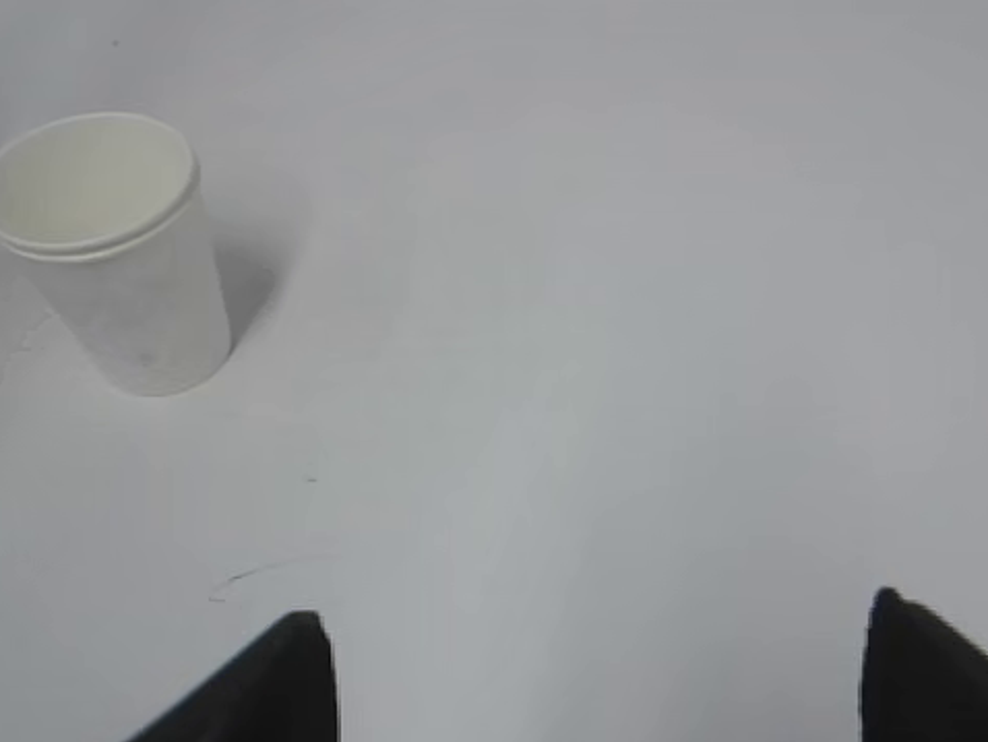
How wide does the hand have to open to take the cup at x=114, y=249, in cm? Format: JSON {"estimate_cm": 7.1}
